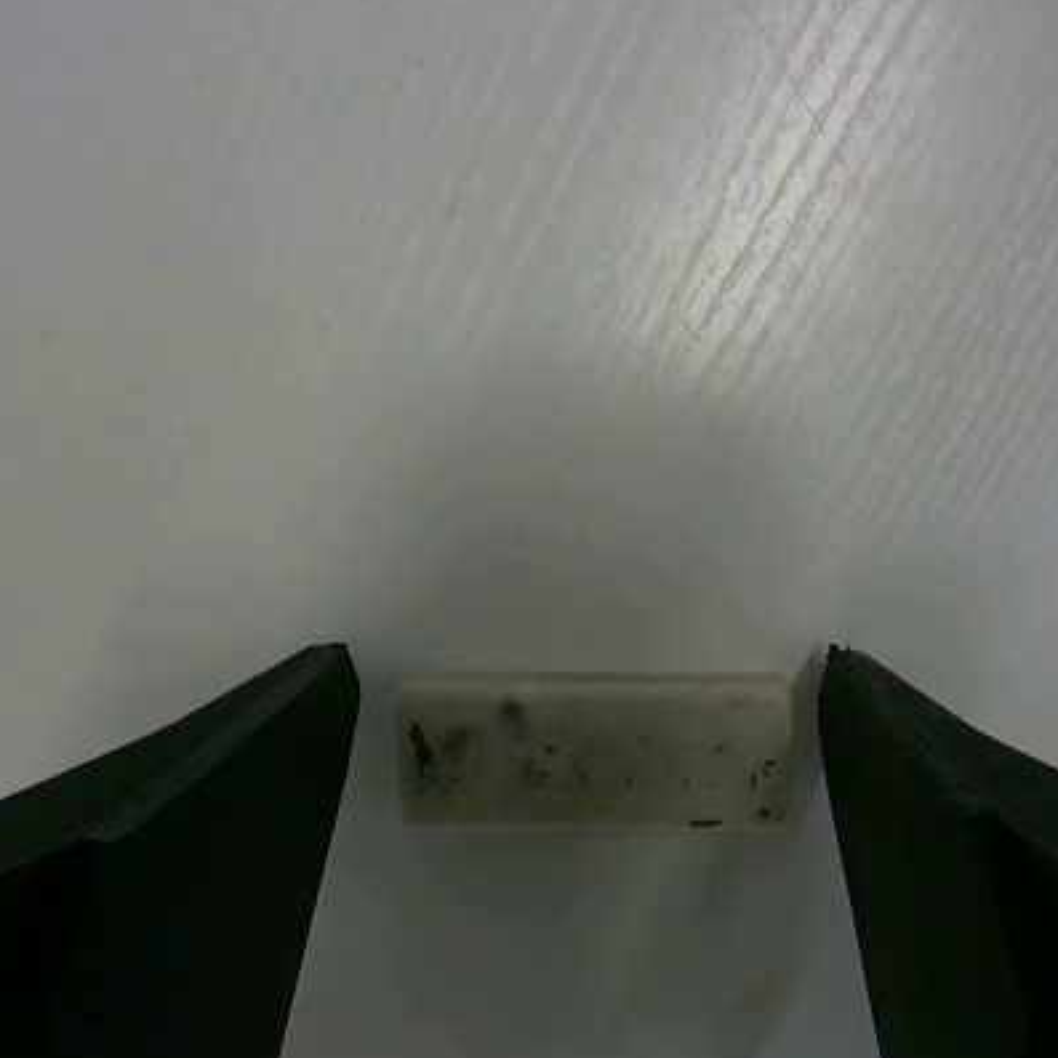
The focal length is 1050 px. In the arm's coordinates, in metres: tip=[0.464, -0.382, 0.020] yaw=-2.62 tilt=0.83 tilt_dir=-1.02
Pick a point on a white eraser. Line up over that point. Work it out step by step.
White eraser: pixel (582, 750)
Going straight down, the gripper lands at: (578, 674)
Gap right in the picture ≈ 0.001 m
Gap up in the picture ≈ -0.009 m
Picture right, in the arm's axes = (cos(yaw), sin(yaw)) = (cos(-2.62), sin(-2.62)) = (-0.867, -0.498)
Picture up, in the arm's axes = (-sin(yaw), cos(yaw)) = (0.498, -0.867)
Move = gap right × picture right + gap up × picture up = 0.001 × (-0.867, -0.498) + (-0.009) × (0.498, -0.867) = (-0.005, 0.007) m
Goal = tip + move = (0.464, -0.382) + (-0.005, 0.007) = (0.459, -0.375) m
Length of the move = √((-0.005)² + 0.007²) = 0.009 m
Lined up already (within 0.02 m)? 0.009 < 0.02, so yes
